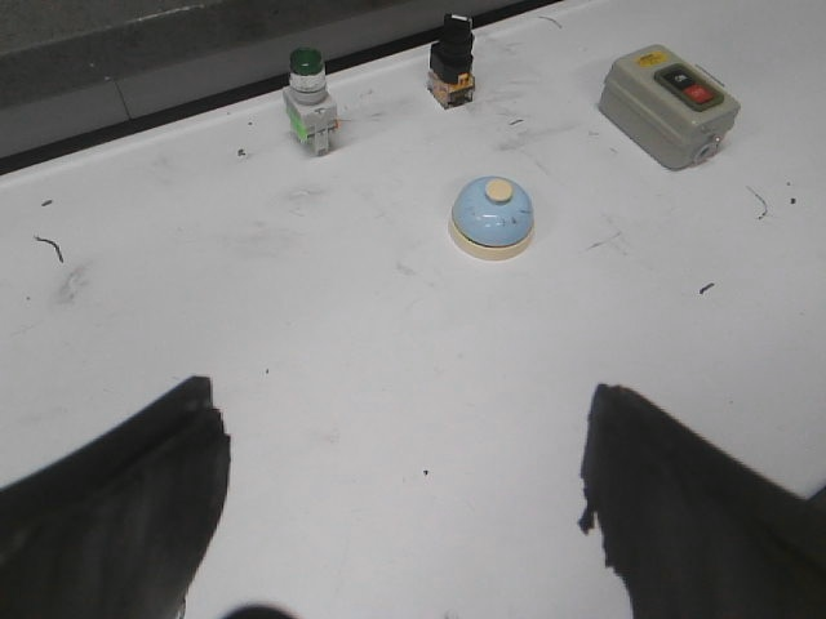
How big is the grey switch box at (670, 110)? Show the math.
Actual size ≈ 10.8 cm
Edge pixels: (611, 68), (719, 145)
Size in the image = √((719 - 611)² + (145 - 68)²) = 133 px
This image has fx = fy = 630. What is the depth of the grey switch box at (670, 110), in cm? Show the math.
Distance from the camera = focal length · actual size / size in the image = 630 · 10.8 / 133 = 51.2 cm
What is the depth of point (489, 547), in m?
0.346
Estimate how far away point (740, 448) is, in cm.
38.7
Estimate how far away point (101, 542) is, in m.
0.074
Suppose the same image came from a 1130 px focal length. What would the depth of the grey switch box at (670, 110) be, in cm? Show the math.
Distance from the camera = focal length · actual size / size in the image = 1130 · 10.8 / 133 = 91.8 cm
